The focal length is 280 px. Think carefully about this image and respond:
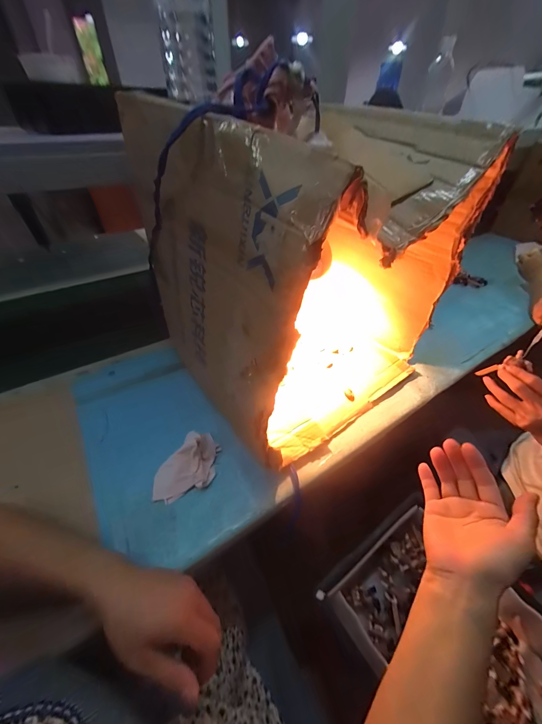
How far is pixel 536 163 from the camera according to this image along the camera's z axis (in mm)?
1206

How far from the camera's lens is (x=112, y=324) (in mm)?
859

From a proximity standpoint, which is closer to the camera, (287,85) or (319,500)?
(287,85)

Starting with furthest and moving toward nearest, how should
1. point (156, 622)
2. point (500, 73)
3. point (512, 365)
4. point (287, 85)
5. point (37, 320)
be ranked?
point (500, 73) → point (37, 320) → point (512, 365) → point (287, 85) → point (156, 622)

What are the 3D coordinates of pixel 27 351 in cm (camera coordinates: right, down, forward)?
(-69.8, -3.1, 80.2)

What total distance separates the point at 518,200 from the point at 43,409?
1.930 meters

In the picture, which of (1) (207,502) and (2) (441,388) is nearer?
(1) (207,502)

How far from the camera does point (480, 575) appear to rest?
9.82 inches

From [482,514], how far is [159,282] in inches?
22.12

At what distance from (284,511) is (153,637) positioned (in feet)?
1.316

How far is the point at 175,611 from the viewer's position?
10.53 inches

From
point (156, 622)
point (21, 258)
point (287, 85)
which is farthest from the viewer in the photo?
point (21, 258)

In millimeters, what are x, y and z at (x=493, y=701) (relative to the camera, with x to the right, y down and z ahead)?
(355, 539, 445)

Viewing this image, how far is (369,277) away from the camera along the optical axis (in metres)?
0.589

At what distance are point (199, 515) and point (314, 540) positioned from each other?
1.062 feet

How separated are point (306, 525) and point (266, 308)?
1.708 feet

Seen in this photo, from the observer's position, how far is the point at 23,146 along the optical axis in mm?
384

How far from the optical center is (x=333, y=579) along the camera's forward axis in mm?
521

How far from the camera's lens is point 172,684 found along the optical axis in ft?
0.809

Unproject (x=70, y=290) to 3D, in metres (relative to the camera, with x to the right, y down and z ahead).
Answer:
(-0.608, -0.216, 0.847)

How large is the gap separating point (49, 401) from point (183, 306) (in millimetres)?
301

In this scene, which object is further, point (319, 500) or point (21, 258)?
point (21, 258)

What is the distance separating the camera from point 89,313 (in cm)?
83.3
